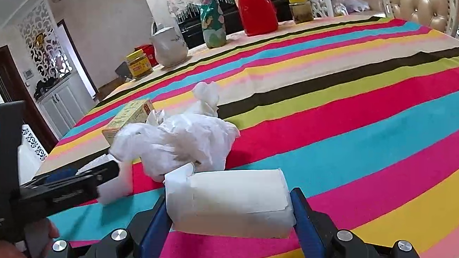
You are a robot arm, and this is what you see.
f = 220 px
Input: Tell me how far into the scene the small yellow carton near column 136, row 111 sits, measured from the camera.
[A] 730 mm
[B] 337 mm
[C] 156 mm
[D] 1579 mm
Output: B
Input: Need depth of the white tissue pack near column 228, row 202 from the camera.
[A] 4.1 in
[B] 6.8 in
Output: A
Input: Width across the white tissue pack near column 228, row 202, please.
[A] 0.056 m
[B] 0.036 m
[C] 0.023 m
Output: B
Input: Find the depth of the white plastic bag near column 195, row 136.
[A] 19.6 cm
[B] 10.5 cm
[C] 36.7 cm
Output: A
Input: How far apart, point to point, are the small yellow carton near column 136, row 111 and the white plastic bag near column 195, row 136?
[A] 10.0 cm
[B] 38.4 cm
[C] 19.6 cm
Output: C
